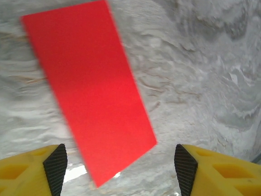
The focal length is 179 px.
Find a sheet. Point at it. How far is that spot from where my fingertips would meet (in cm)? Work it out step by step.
Where the fingertips would meet: pixel (120, 154), depth ≈ 9.3 cm
Sheet: pixel (89, 87), depth ≈ 19.5 cm
Forward = object depth − fingertip depth = 19.5 − 9.3 = 10.2 cm
Right of the fingertips ≈ -3.3 cm
Down from the fingertips ≈ -3.5 cm
Distance = √(forward² + right² + down²) = √(10.2² + (-3.3)² + (-3.5)²) = 11.3 cm
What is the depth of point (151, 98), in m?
0.25
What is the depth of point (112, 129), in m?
0.21
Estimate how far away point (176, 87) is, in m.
0.28
